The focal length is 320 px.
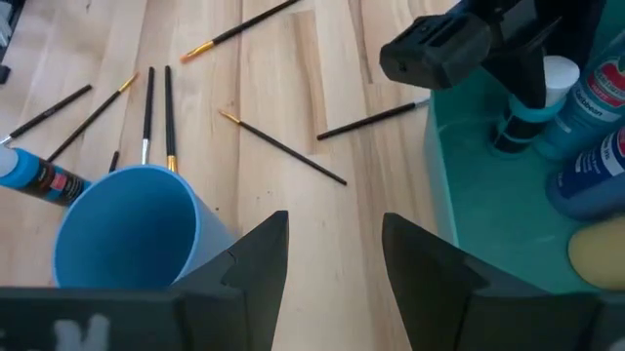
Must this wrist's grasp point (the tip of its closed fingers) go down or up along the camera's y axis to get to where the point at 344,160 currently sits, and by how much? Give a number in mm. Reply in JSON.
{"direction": "up", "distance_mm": 35}

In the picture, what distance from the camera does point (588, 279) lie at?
9.13 inches

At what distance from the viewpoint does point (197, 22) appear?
407mm

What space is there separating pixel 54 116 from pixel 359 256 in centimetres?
39.1

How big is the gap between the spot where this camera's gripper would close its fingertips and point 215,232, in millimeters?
116

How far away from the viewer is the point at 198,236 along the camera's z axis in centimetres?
16.8

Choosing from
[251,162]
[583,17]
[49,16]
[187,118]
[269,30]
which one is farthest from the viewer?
[49,16]

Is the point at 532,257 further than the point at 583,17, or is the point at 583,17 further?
the point at 532,257

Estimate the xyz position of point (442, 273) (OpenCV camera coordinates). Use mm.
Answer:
(29, 21, 68)

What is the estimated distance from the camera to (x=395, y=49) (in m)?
0.167

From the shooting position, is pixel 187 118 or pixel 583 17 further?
pixel 187 118

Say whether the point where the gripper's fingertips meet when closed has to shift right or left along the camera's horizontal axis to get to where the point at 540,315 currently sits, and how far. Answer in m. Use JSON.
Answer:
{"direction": "right", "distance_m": 0.022}

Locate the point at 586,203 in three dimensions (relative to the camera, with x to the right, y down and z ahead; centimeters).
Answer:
(20.8, 1.9, 23.6)

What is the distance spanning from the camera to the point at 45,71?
1.336ft

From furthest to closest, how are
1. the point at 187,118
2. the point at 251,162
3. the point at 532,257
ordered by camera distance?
the point at 187,118, the point at 251,162, the point at 532,257

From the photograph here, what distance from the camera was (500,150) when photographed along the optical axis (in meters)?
0.279

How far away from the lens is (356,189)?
11.62 inches

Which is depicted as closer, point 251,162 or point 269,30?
point 251,162

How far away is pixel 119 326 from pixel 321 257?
24.9cm

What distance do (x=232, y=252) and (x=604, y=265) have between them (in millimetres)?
262

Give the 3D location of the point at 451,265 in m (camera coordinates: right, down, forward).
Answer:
(0.031, 0.019, 0.069)

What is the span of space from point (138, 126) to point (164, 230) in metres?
0.165

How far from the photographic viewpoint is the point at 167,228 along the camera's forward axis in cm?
25.0

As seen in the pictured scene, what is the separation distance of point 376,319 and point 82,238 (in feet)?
0.702

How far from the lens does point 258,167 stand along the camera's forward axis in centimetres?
31.7

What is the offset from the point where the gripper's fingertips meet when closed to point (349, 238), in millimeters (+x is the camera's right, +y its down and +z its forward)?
(24, 35, 169)

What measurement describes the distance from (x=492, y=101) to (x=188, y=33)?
361mm
